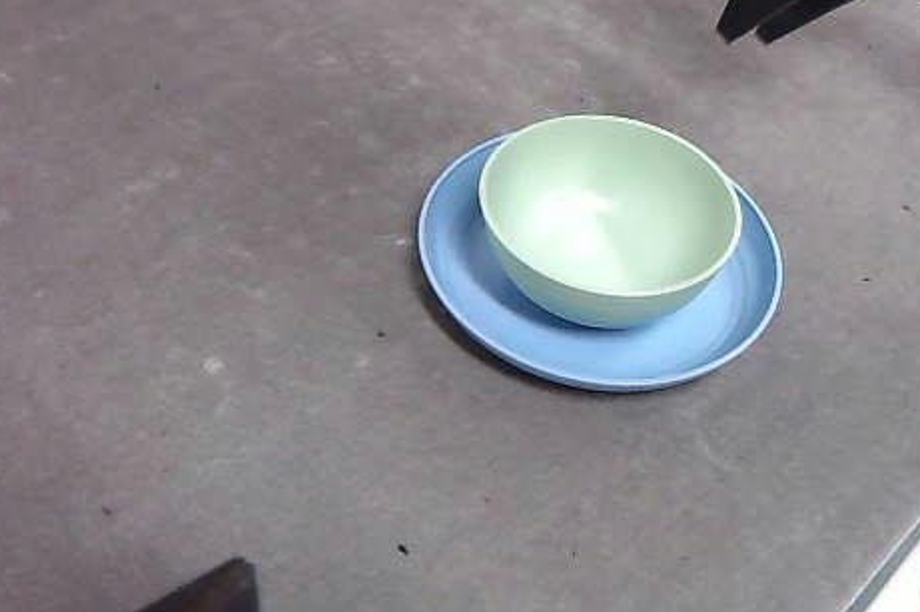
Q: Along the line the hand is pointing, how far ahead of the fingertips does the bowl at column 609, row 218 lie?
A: Close to 16.4 inches.
